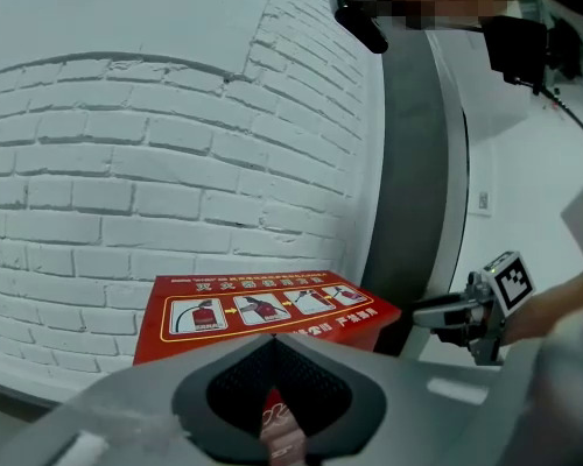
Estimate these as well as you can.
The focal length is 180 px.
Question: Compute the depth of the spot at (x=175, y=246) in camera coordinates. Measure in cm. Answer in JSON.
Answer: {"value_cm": 28.1}

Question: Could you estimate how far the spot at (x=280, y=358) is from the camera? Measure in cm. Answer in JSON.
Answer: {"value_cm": 8.8}

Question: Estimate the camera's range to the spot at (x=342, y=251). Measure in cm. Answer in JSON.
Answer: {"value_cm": 51.5}

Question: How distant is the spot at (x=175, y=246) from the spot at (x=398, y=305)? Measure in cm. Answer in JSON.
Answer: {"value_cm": 56.3}

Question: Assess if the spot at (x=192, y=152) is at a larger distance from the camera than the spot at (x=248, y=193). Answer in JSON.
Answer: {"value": false}

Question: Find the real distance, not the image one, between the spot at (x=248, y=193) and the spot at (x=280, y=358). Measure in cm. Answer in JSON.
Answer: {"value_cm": 30.9}

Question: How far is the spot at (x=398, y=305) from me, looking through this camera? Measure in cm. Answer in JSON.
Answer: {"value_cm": 43.8}

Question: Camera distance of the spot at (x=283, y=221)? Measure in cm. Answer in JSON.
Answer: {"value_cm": 39.7}

